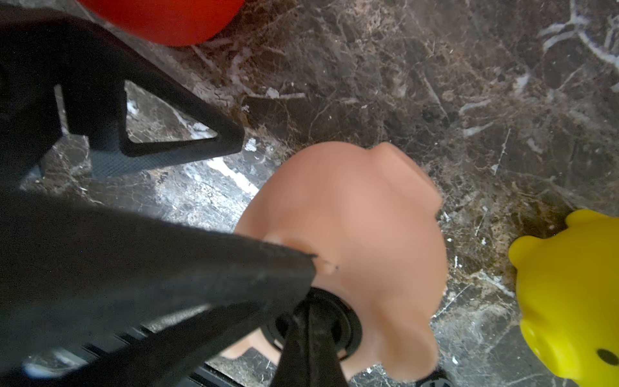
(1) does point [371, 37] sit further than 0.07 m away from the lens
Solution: yep
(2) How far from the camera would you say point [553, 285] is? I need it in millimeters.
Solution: I'd say 142 mm.
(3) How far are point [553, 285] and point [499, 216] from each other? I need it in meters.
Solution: Just about 0.054 m.
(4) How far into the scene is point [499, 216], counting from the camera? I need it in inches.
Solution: The depth is 7.1 in.
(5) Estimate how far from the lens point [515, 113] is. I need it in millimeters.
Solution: Approximately 164 mm.
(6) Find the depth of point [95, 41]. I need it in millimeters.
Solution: That's 89 mm.
